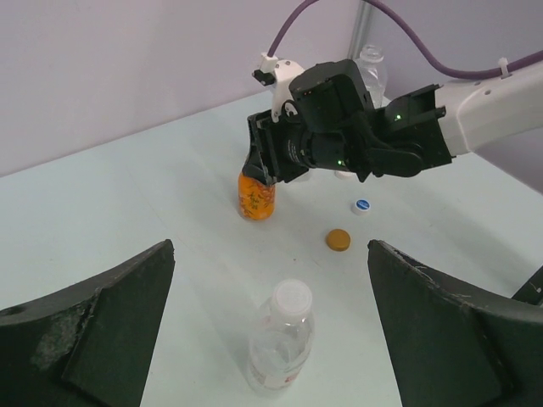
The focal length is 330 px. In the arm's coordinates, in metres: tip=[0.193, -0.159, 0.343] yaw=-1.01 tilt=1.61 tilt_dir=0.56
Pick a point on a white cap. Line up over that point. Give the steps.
White cap: pixel (291, 303)
Going straight down, the gripper lands at: (259, 404)
Error right in the picture ≈ 0.021 m
Error up in the picture ≈ 0.029 m
Picture right, in the arm's axes = (cos(yaw), sin(yaw)) = (cos(-1.01), sin(-1.01)) = (0.532, -0.847)
Picture up, in the arm's axes = (-sin(yaw), cos(yaw)) = (0.847, 0.532)
Move = error right · picture right + error up · picture up = 0.021 · (0.532, -0.847) + 0.029 · (0.847, 0.532) = (0.036, -0.002) m
Target = tip + move = (0.193, -0.159) + (0.036, -0.002) = (0.229, -0.161) m
Distance to move = √(0.036² + (-0.002)²) = 0.036 m
Already lined up (within 0.02 m)? 0.036 ≥ 0.02, so no
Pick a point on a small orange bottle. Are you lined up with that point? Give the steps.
Small orange bottle: pixel (257, 197)
Going straight down, the gripper lands at: (259, 404)
Error right in the picture ≈ -0.011 m
Error up in the picture ≈ 0.285 m
Picture right, in the arm's axes = (cos(yaw), sin(yaw)) = (cos(-1.01), sin(-1.01)) = (0.532, -0.847)
Picture up, in the arm's axes = (-sin(yaw), cos(yaw)) = (0.847, 0.532)
Move = error right · picture right + error up · picture up = -0.011 · (0.532, -0.847) + 0.285 · (0.847, 0.532) = (0.236, 0.161) m
Target = tip + move = (0.193, -0.159) + (0.236, 0.161) = (0.429, 0.002) m
Distance to move = √(0.236² + 0.161²) = 0.286 m
Lined up (within 0.02 m)? 0.286 ≥ 0.02, so no
